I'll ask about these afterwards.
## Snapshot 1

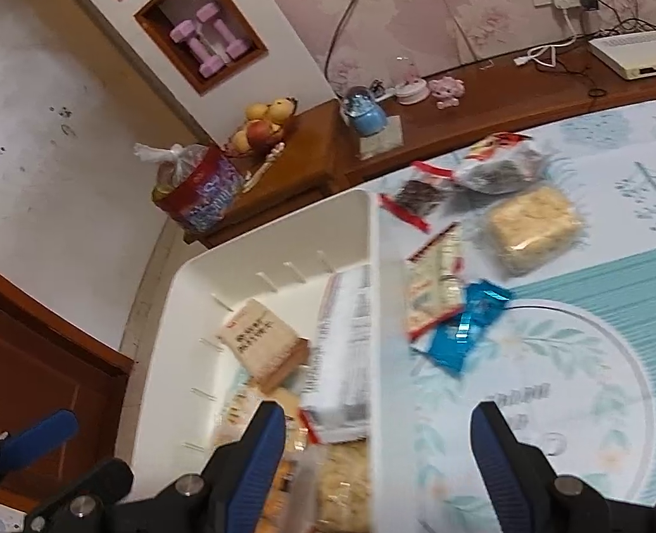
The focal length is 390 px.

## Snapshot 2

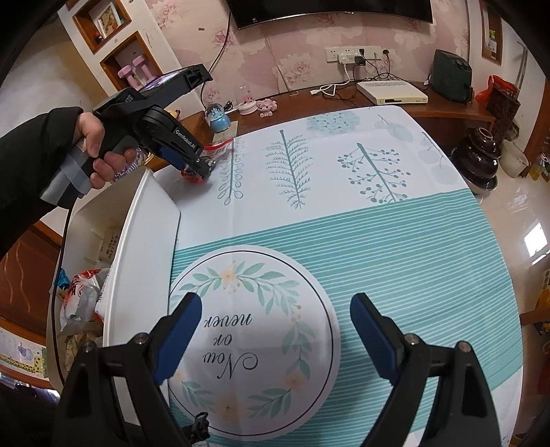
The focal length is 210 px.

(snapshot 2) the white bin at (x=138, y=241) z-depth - 18.0 centimeters.
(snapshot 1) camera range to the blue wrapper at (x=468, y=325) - 27.3 centimeters.
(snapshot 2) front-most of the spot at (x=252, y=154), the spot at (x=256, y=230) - The spot at (x=256, y=230).
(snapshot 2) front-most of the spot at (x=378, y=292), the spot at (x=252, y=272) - The spot at (x=378, y=292).
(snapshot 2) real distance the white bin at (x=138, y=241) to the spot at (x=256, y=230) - 12.8 centimeters.
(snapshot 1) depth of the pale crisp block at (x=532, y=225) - 28.0 centimeters.
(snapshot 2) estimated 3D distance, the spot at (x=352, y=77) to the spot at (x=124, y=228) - 128.0 centimeters.
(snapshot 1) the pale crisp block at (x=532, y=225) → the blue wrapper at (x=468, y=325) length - 9.8 centimeters.
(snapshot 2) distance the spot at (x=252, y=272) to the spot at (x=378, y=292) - 12.1 centimeters.
